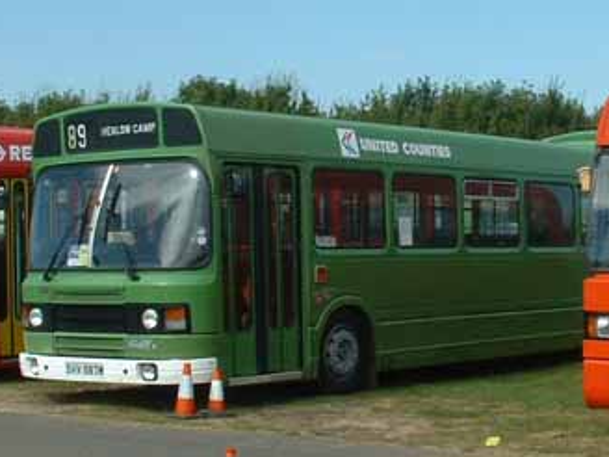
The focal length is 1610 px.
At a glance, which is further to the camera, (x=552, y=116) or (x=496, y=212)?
(x=552, y=116)

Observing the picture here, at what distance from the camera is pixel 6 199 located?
1702cm

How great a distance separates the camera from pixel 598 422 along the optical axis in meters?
13.3

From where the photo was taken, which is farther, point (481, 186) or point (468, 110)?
point (468, 110)

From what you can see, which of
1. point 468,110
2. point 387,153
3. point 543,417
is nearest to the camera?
point 543,417

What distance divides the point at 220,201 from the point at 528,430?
3392mm

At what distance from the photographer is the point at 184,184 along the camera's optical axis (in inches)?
558

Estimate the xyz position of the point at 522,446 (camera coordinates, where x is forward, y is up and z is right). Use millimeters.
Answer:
(12028, -1640, 1639)

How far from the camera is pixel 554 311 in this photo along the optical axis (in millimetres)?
19189

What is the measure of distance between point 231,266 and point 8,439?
2.83m

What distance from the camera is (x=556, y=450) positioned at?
11.8 meters

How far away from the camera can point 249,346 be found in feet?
48.0

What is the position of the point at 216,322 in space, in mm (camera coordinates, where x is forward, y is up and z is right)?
(14075, -818, -768)

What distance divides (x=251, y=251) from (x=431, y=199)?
305 cm

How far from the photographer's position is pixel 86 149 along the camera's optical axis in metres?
14.9

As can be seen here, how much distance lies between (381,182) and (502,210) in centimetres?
245

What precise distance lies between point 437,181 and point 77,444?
6.32m

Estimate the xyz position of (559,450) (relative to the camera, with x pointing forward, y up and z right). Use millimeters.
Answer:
(11838, -1643, 1889)

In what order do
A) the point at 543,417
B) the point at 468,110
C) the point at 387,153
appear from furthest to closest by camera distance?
the point at 468,110, the point at 387,153, the point at 543,417

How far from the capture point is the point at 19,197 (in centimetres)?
1720

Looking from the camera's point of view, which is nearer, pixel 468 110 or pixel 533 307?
pixel 533 307

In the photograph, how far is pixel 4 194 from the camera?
1697 centimetres

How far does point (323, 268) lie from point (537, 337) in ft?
14.4
